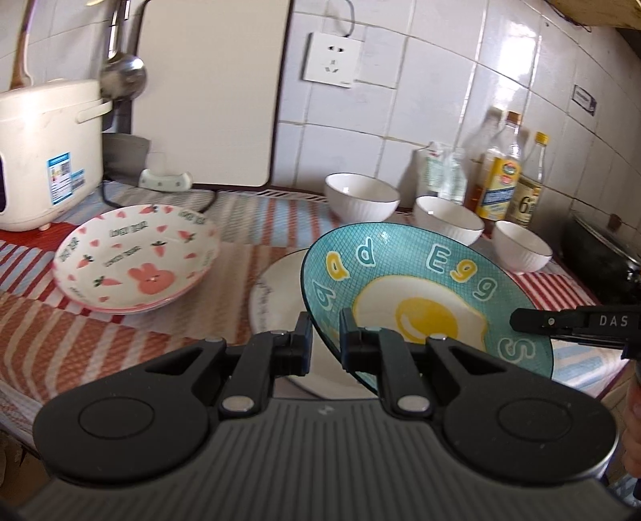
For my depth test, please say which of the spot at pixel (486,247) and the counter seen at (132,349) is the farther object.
The spot at pixel (486,247).

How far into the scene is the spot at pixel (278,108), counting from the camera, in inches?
17.7 inches.

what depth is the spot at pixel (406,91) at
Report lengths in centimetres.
48.0 centimetres.

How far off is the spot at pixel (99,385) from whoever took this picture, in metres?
0.055 metres.

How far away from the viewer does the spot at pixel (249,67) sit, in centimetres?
41.0 centimetres.

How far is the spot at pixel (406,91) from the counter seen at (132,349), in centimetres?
55.8 centimetres.

